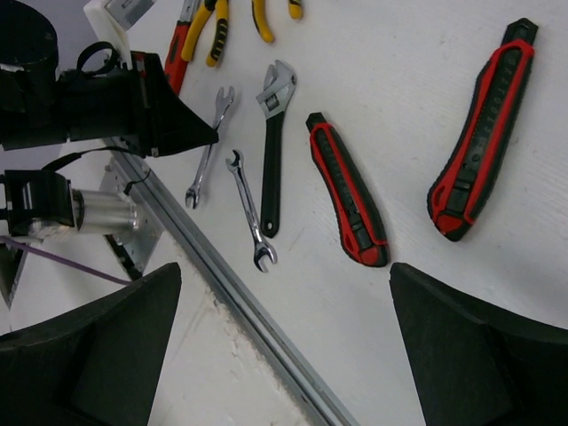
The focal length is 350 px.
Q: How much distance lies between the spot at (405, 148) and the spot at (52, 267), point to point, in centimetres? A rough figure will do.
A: 76
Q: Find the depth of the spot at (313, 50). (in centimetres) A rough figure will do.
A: 36
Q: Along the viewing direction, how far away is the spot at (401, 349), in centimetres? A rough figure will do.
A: 29
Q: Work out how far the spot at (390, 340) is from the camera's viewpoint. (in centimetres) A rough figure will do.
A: 30
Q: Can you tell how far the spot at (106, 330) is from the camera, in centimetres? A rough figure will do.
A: 9
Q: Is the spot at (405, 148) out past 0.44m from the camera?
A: No.
